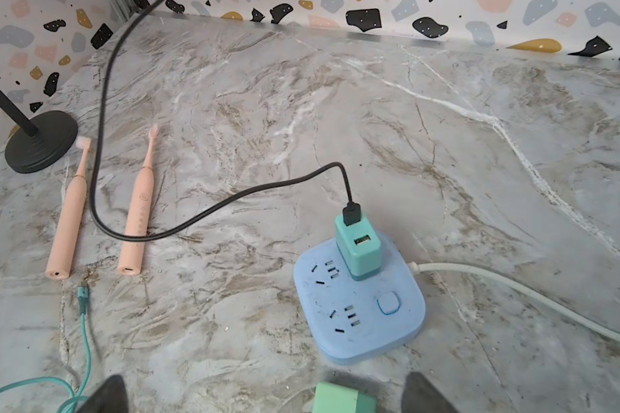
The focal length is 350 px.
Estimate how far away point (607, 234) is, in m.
0.31
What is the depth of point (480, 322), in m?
0.30
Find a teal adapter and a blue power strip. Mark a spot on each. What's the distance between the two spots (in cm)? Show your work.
Teal adapter: at (359, 249), depth ≈ 27.5 cm
Blue power strip: at (365, 315), depth ≈ 29.1 cm
Gap in the image plane ≈ 5.4 cm
Depth gap = 29.1 − 27.5 = 1.6 cm
Total distance = √(gap in the image plane² + depth gap²) = √(5.4² + 1.6²) = 5.6 cm
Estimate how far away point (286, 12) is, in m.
0.62
